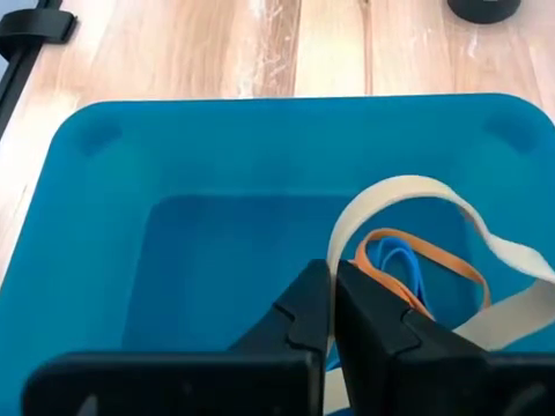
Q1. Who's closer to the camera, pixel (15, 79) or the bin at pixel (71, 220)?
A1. the bin at pixel (71, 220)

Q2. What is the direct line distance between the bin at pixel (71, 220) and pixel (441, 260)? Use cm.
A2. 16.0 centimetres

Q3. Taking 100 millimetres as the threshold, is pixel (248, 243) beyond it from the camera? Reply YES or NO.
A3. YES

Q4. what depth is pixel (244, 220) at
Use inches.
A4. 7.7 inches

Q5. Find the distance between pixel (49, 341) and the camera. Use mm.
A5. 136 millimetres

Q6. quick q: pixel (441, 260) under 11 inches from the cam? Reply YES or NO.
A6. YES

